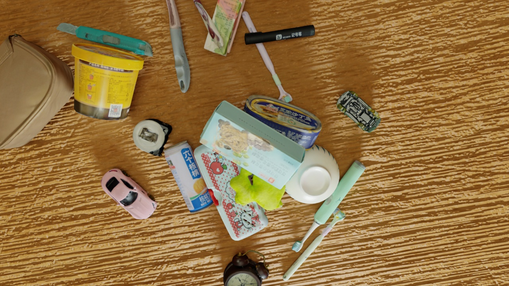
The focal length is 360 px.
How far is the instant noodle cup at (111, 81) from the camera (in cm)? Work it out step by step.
Opposite edges: (107, 46), (107, 119)
Physical size across the view ≈ 13.2 cm
Apparent size = 119 - 46 = 73 px
Depth = focal length · physical size / apparent size = 360 · 13.2 / 73 = 65.1 cm
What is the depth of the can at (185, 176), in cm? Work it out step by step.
Opposite edges: (174, 145), (202, 209)
Physical size across the view ≈ 13.6 cm
Apparent size = √((202 - 174)² + (209 - 145)²) = 70 px
Depth = focal length · physical size / apparent size = 360 · 13.6 / 70 = 69.9 cm
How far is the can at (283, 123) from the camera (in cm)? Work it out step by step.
Opposite edges: (249, 96), (317, 137)
Physical size across the view ≈ 14.7 cm
Apparent size = √((317 - 249)² + (137 - 96)²) = 79 px
Depth = focal length · physical size / apparent size = 360 · 14.7 / 79 = 67.0 cm
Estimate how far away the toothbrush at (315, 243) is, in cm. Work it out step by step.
Opposite edges: (342, 211), (286, 280)
Physical size across the view ≈ 18.1 cm
Apparent size = √((342 - 286)² + (280 - 211)²) = 89 px
Depth = focal length · physical size / apparent size = 360 · 18.1 / 89 = 73.2 cm
